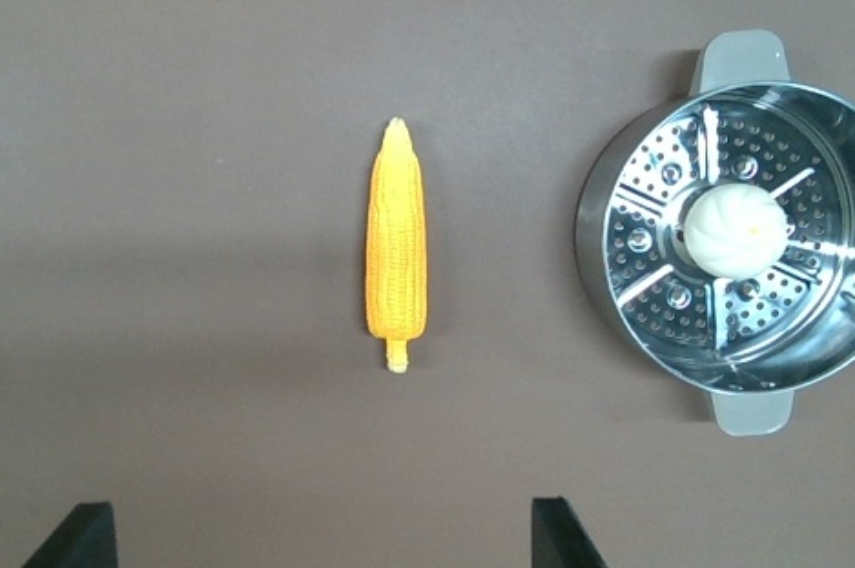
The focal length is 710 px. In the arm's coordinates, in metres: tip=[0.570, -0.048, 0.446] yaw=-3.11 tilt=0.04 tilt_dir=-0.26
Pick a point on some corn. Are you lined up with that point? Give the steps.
Corn: at (394, 250)
Going straight down, the gripper lands at: (372, 275)
Gap right in the picture ≈ 0.019 m
Gap up in the picture ≈ 0.021 m
Picture right, in the arm's axes = (cos(yaw), sin(yaw)) = (cos(-3.11), sin(-3.11)) = (-1.000, -0.032)
Picture up, in the arm's axes = (-sin(yaw), cos(yaw)) = (0.032, -1.000)
Move = gap right × picture right + gap up × picture up = 0.019 × (-1.000, -0.032) + 0.021 × (0.032, -1.000) = (-0.018, -0.022) m
Goal = tip + move = (0.570, -0.048) + (-0.018, -0.022) = (0.552, -0.070) m
Distance to move = √((-0.018)² + (-0.022)²) = 0.028 m
Lined up (within 0.02 m)? 0.028 ≥ 0.02, so no
